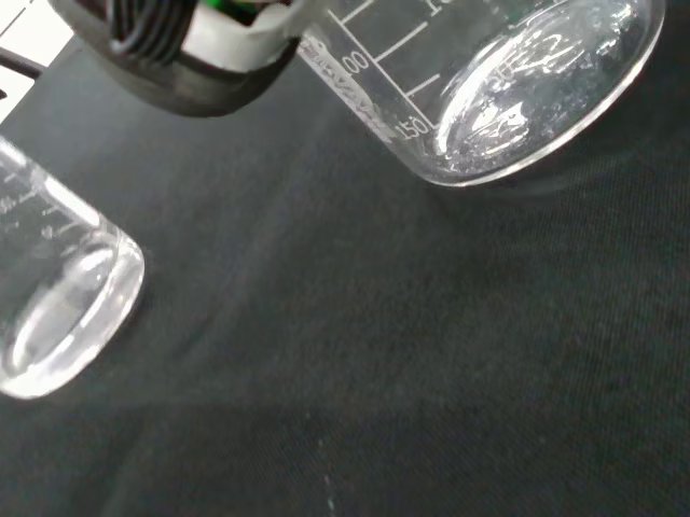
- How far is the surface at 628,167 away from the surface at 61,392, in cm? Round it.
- Around 17 cm.
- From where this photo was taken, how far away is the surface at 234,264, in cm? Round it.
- It's roughly 19 cm from the lens.
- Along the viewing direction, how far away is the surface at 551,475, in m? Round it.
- That's 0.10 m.
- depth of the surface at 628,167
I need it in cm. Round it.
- Roughly 13 cm.
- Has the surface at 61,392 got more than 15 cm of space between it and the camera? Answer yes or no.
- Yes
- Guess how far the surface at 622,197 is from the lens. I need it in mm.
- About 123 mm.
